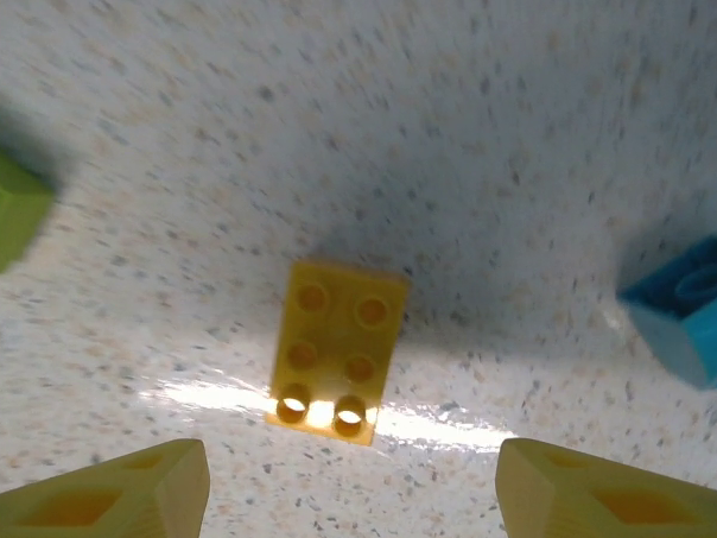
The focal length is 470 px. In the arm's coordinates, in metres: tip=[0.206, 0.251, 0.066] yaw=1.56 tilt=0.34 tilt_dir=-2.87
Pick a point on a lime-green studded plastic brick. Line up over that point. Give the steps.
Lime-green studded plastic brick: pixel (6, 202)
Going straight down, the gripper lands at: (363, 398)
Error right in the image ≈ -0.099 m
Error up in the image ≈ 0.054 m
Image right, in the arm's axes = (cos(yaw), sin(yaw)) = (cos(1.56), sin(1.56)) = (0.011, 1.000)
Image up, in the arm's axes = (-sin(yaw), cos(yaw)) = (-1.000, 0.011)
Move = error right × image right + error up × image up = -0.099 × (0.011, 1.000) + 0.054 × (-1.000, 0.011) = (-0.055, -0.098) m
Goal = tip + move = (0.206, 0.251) + (-0.055, -0.098) = (0.151, 0.153) m
Distance to move = √((-0.055)² + (-0.098)²) = 0.112 m
Lined up before moving (within 0.02 m)? 0.112 ≥ 0.02, so no
